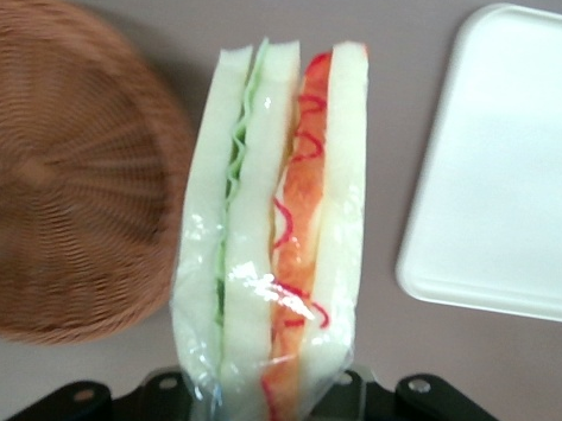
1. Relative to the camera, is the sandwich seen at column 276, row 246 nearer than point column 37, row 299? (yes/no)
yes
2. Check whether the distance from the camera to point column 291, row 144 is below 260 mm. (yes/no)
yes
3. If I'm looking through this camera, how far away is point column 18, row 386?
The distance between the lens and point column 18, row 386 is 525 mm.
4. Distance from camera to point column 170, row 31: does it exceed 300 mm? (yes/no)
yes
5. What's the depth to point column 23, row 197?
Point column 23, row 197 has a depth from the camera of 421 mm.
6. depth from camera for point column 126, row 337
From where the picture was taken, point column 126, row 337 is about 488 mm away.
